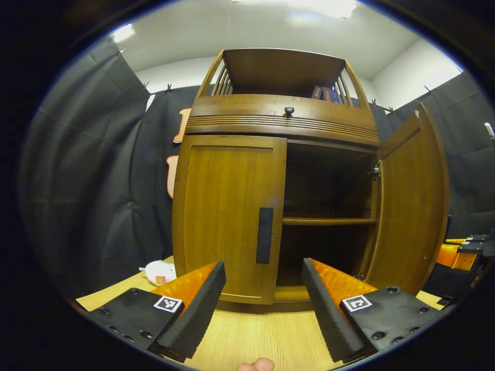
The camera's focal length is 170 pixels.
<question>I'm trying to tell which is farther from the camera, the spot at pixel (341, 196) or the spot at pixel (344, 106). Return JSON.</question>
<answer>{"value": "spot at pixel (341, 196)"}</answer>
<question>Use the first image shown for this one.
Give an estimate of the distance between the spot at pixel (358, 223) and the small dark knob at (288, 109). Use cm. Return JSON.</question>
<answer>{"value_cm": 38}</answer>
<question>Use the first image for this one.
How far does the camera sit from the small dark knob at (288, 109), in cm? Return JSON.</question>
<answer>{"value_cm": 37}</answer>
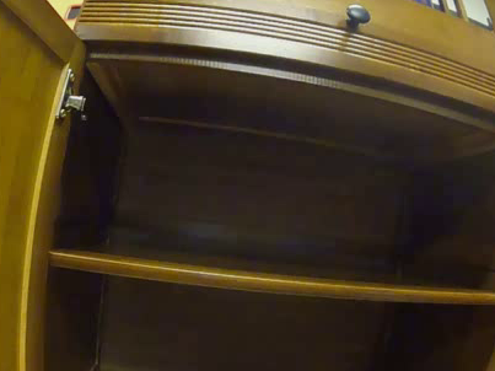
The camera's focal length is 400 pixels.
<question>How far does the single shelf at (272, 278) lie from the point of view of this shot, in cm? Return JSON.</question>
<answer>{"value_cm": 34}</answer>
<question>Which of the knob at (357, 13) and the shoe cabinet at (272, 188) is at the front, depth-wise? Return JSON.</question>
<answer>{"value": "knob"}</answer>
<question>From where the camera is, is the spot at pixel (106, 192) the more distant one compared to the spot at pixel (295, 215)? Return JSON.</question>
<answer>{"value": false}</answer>
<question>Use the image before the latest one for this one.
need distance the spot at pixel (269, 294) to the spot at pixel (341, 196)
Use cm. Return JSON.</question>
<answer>{"value_cm": 51}</answer>
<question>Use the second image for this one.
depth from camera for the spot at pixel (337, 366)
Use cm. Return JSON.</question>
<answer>{"value_cm": 71}</answer>
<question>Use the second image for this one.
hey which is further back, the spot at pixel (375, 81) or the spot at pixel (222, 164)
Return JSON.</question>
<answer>{"value": "spot at pixel (222, 164)"}</answer>
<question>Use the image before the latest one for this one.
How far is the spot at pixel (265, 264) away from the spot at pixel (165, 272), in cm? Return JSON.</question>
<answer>{"value_cm": 41}</answer>
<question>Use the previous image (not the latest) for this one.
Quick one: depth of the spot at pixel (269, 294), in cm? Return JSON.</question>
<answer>{"value_cm": 35}</answer>
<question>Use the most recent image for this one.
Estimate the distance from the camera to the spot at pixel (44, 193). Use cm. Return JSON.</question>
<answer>{"value_cm": 31}</answer>
